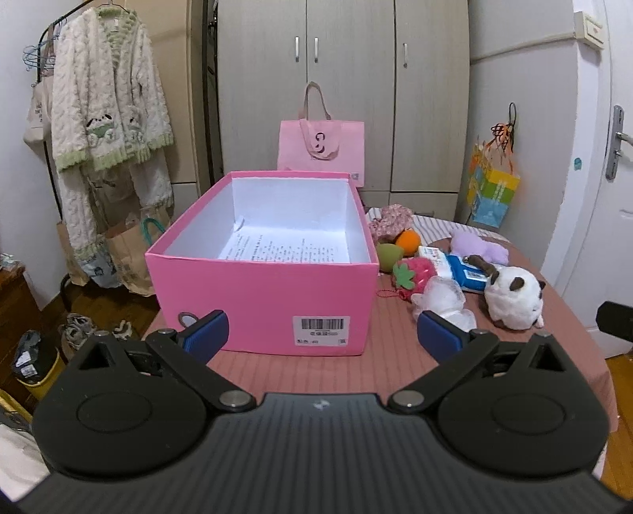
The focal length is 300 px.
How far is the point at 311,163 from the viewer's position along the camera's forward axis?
102.8cm

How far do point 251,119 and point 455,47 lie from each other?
906 millimetres

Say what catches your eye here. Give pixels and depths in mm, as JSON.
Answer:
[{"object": "pink box", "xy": [261, 301], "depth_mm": 242}]

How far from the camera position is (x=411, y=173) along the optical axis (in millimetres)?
1198

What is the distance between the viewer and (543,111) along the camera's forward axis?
616mm

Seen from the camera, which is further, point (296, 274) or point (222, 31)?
point (222, 31)

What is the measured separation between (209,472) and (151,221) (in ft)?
4.164

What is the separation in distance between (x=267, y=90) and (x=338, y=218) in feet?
2.556

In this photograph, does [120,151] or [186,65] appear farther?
[186,65]

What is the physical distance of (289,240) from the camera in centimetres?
48.8

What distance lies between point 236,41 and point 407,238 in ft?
3.309

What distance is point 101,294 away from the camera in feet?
4.224

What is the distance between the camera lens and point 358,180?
3.366 feet

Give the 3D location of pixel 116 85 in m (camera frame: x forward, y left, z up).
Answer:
(0.781, 0.752, 0.589)

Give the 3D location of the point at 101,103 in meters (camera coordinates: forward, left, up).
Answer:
(0.718, 0.748, 0.484)

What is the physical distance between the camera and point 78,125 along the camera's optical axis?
25.34 inches

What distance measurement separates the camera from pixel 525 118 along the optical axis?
2.336 ft

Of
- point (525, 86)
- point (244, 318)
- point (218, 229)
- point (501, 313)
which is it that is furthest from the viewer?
point (525, 86)
